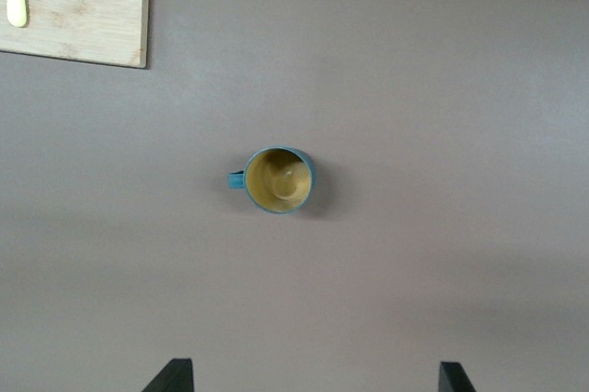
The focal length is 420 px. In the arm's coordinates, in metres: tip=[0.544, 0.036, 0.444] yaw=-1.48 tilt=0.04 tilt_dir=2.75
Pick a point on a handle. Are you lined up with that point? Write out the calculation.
Handle: pixel (235, 179)
Spot straight below the gripper: (342, 213)
Gap right in the picture ≈ -0.136 m
Gap up in the picture ≈ 0.055 m
Picture right, in the arm's axes = (cos(yaw), sin(yaw)) = (cos(-1.48), sin(-1.48)) = (0.091, -0.996)
Picture up, in the arm's axes = (-sin(yaw), cos(yaw)) = (0.996, 0.091)
Move = gap right * picture right + gap up * picture up = -0.136 * (0.091, -0.996) + 0.055 * (0.996, 0.091) = (0.042, 0.140) m
Target = tip + move = (0.544, 0.036) + (0.042, 0.140) = (0.586, 0.176) m
Distance to move = sqrt(0.042^2 + 0.140^2) = 0.146 m
Lined up (within 0.02 m)? 0.146 >= 0.02, so no
